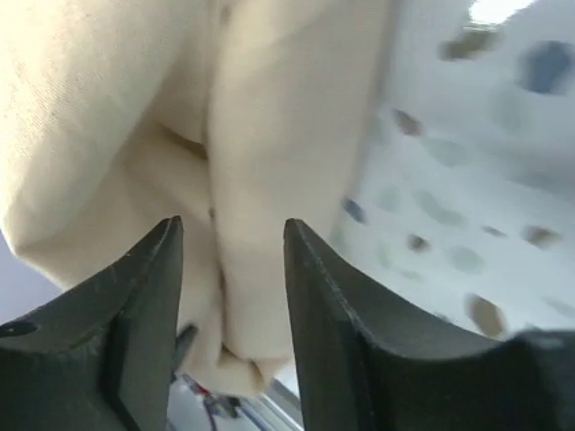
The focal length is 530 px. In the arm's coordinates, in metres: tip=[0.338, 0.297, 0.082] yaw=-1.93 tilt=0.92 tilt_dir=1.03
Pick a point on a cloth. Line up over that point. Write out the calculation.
Cloth: pixel (174, 0)
Going straight down, the gripper lands at: (398, 134)
Error right in the picture ≈ -0.013 m
Error up in the picture ≈ 0.065 m
Picture right, in the arm's axes = (cos(yaw), sin(yaw)) = (cos(-1.93), sin(-1.93)) = (-0.352, -0.936)
Picture up, in the arm's axes = (-sin(yaw), cos(yaw)) = (0.936, -0.352)
Move = error right · picture right + error up · picture up = -0.013 · (-0.352, -0.936) + 0.065 · (0.936, -0.352) = (0.065, -0.011) m
Target = tip + move = (0.338, 0.297) + (0.065, -0.011) = (0.403, 0.286) m
Length of the move = √(0.065² + (-0.011)²) = 0.066 m
Lined up before the move (within 0.02 m)? 0.066 ≥ 0.02, so no
